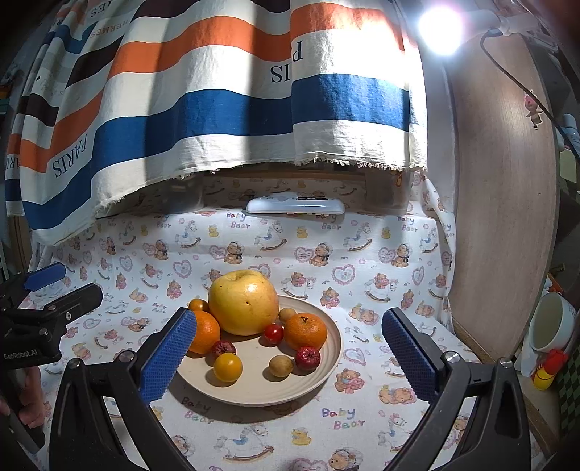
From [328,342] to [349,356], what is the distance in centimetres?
3.1

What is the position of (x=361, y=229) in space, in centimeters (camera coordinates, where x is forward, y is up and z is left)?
(32.2, 2.2, -10.7)

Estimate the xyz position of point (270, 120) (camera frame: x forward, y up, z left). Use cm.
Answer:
(32.0, 20.1, 3.1)

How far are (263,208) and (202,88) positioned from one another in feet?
0.627

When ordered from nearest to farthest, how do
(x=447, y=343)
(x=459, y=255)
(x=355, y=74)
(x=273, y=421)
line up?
(x=273, y=421) < (x=355, y=74) < (x=447, y=343) < (x=459, y=255)

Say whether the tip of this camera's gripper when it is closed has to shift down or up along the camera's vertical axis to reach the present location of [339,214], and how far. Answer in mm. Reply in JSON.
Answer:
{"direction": "up", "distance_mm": 78}

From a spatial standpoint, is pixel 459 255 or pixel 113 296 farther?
pixel 113 296

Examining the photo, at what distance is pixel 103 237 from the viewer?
12.82 inches

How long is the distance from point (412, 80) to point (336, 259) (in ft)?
0.958

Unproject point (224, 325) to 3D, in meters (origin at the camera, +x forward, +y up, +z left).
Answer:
(0.236, -0.093, 0.076)

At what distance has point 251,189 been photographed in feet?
1.393

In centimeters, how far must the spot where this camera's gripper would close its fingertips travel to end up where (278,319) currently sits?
17.8

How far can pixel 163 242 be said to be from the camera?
32.6cm

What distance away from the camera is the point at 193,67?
0.207 m

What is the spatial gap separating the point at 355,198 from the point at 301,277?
0.191 meters

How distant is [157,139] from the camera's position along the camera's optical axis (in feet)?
0.849

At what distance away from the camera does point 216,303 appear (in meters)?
0.237

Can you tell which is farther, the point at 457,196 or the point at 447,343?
the point at 457,196

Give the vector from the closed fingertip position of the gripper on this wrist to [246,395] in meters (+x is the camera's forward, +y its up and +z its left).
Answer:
(0.041, -0.105, 0.042)

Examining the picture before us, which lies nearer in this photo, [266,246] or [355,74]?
[355,74]

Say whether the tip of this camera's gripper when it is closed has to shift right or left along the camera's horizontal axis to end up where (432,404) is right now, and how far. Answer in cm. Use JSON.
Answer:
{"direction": "right", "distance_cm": 3.9}

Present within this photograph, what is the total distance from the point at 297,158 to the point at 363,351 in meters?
0.261

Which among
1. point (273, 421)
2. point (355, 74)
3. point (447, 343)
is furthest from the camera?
point (447, 343)

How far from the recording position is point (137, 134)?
9.18 inches

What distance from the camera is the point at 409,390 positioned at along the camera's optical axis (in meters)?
0.176

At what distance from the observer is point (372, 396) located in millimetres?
169

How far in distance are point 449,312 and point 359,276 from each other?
0.591 ft
